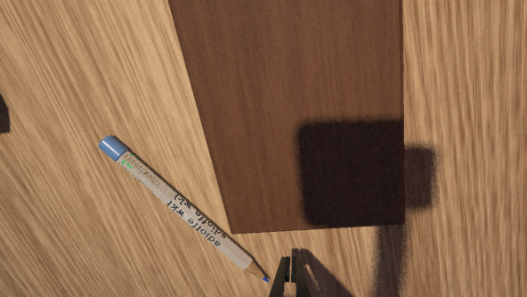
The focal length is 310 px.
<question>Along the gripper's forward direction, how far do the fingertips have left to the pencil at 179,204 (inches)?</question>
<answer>0.8</answer>
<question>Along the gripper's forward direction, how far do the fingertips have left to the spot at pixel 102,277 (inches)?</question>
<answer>1.7</answer>
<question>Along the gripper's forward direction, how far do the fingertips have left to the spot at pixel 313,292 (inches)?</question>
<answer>1.1</answer>
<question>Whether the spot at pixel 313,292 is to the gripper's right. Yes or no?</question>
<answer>Yes.</answer>
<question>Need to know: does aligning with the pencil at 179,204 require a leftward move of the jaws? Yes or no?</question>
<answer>Yes.</answer>
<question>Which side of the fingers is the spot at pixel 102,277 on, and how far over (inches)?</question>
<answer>5.7 left</answer>
